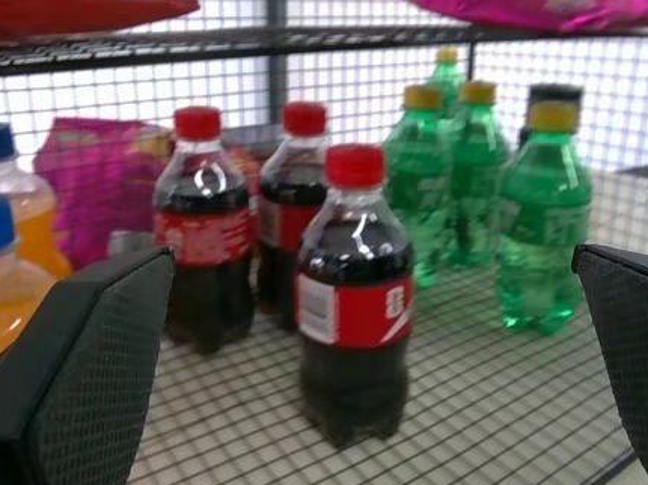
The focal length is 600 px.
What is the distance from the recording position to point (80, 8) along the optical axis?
154mm

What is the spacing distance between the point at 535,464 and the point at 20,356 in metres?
0.296

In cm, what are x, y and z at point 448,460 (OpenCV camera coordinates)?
(6.3, 11.1, 30.6)

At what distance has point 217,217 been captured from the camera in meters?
0.349

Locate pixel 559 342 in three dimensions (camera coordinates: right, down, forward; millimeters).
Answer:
(162, 69, 410)

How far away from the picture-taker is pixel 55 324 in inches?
2.76

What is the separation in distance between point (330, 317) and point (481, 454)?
0.112 metres

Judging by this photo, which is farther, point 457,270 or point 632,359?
point 457,270

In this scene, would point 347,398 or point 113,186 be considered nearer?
point 347,398

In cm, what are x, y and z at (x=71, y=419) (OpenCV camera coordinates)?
(-2.8, 1.9, 6.6)

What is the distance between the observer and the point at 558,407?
0.346 m

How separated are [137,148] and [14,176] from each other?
19.3 cm

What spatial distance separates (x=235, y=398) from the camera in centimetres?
35.0

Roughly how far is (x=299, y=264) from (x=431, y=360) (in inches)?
5.57

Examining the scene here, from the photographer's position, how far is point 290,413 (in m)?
0.340

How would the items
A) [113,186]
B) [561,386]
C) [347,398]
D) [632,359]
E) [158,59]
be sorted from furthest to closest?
1. [113,186]
2. [561,386]
3. [347,398]
4. [158,59]
5. [632,359]

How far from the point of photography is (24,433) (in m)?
0.058

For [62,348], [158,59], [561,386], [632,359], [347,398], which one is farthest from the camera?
[561,386]

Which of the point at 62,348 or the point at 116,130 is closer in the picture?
the point at 62,348

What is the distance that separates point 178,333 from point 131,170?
159mm

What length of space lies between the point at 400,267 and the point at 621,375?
19.4 centimetres

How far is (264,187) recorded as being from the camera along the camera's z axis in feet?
1.248

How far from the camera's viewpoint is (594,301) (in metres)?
0.099
